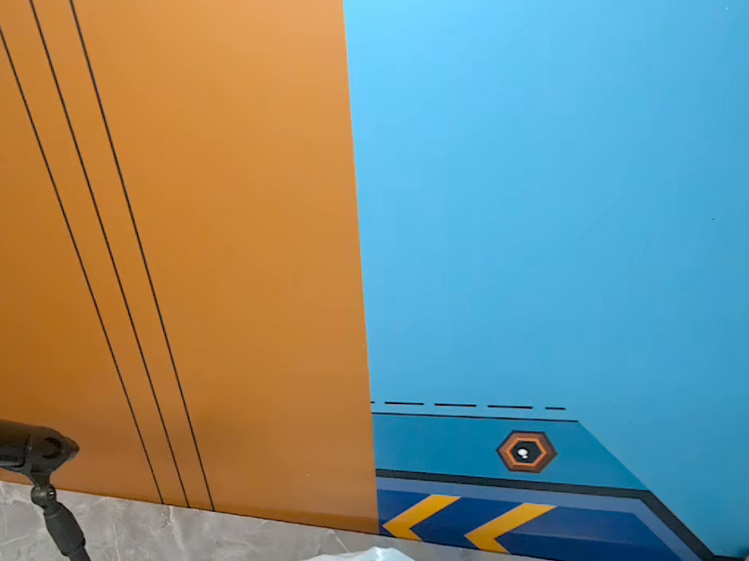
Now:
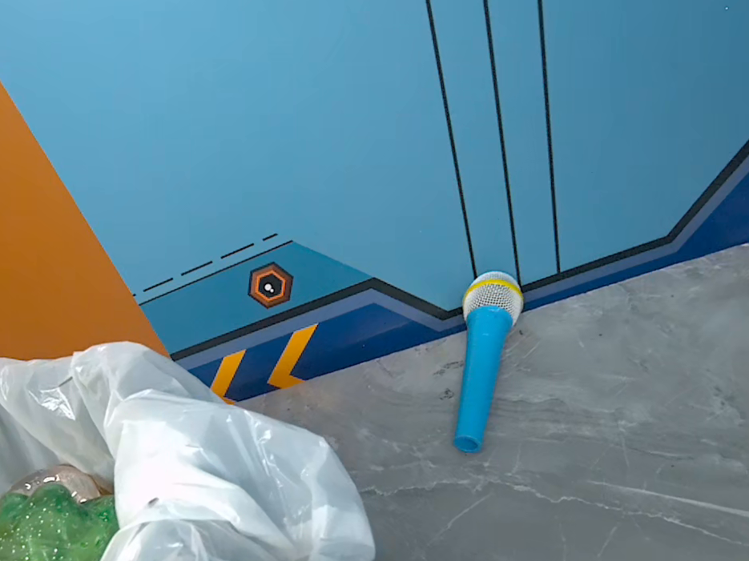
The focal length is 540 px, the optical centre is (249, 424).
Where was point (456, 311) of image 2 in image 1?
[726, 560]
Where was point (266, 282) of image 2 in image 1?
[523, 447]
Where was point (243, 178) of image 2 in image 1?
[559, 344]
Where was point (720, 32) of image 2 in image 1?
out of view
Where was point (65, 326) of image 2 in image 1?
[284, 401]
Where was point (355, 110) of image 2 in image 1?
[731, 330]
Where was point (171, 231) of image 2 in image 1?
[449, 362]
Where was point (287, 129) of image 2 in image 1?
[640, 319]
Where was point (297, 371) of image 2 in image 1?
[505, 540]
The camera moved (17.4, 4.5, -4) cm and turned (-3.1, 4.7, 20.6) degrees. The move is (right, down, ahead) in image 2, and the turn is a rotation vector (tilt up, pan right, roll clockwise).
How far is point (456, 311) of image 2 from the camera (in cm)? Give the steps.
Same point in image 1: (726, 560)
Lens distortion: small, but non-square pixels can throw off triangulation
Estimated depth ≈ 54.6 cm
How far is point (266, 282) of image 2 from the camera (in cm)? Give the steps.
Same point in image 1: (523, 447)
Lens distortion: small, but non-square pixels can throw off triangulation
Estimated depth ≈ 53.9 cm
